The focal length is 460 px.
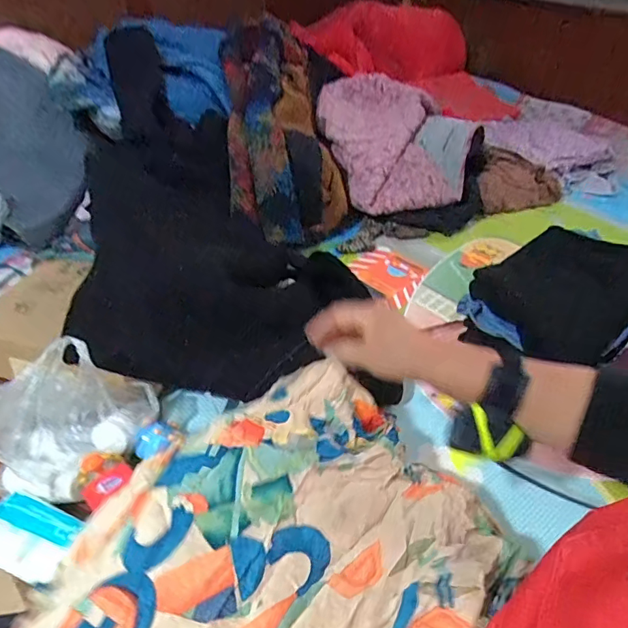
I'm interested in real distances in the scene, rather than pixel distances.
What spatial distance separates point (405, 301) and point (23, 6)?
57.41 inches

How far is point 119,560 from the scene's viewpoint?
0.375 meters

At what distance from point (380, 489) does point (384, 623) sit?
0.148 metres

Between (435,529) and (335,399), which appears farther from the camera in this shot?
(335,399)

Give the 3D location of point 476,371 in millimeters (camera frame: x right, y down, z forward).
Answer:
(148, 52, 402)

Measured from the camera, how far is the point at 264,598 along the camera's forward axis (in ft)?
1.138

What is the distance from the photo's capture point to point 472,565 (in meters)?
0.392

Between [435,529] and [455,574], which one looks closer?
[455,574]

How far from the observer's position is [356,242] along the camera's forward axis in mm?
1174

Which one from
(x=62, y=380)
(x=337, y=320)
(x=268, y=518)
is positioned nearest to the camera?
(x=268, y=518)

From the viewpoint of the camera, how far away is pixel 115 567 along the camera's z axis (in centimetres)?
37.0

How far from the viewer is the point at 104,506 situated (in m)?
0.454

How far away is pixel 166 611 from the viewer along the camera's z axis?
0.336 metres

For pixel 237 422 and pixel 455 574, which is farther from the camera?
pixel 237 422

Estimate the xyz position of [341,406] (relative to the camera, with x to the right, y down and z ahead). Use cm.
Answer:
(3.7, 12.0, 58.3)

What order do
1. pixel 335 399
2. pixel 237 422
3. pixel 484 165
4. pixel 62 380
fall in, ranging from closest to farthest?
pixel 237 422
pixel 335 399
pixel 62 380
pixel 484 165

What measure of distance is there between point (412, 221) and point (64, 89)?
96.0cm

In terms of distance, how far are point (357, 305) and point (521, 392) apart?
0.570ft

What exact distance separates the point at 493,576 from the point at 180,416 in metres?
0.545

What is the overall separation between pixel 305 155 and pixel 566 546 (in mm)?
1060

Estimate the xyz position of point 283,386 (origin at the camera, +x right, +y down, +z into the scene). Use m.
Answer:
(-0.038, 0.102, 0.631)

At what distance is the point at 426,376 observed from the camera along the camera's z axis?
16.60 inches

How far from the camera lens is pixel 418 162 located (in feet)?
4.064
